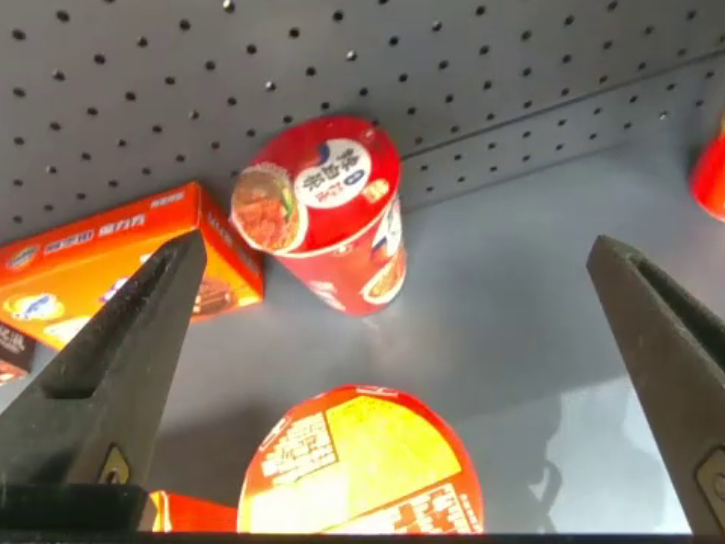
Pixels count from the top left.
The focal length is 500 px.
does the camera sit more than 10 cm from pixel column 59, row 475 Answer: no
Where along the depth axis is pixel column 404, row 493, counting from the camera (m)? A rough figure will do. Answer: 0.18
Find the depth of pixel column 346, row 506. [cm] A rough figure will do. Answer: 18
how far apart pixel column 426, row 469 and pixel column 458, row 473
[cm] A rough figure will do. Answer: 1
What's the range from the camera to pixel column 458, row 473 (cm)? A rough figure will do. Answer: 18
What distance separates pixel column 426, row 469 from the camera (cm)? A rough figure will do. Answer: 18
